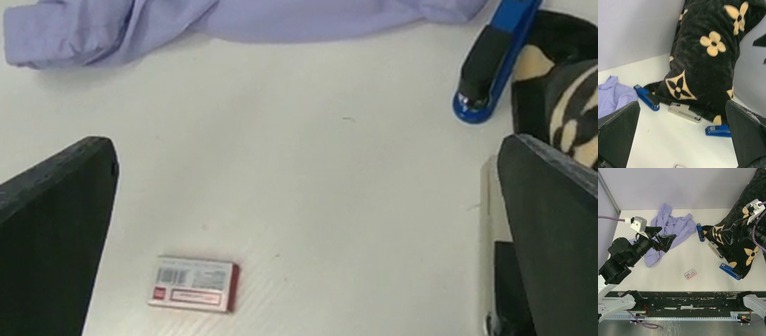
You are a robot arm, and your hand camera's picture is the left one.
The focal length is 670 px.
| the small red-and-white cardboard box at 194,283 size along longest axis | 7.1cm. |
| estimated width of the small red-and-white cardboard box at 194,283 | 3.9cm. |
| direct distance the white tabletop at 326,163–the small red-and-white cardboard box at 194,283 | 15.1cm. |
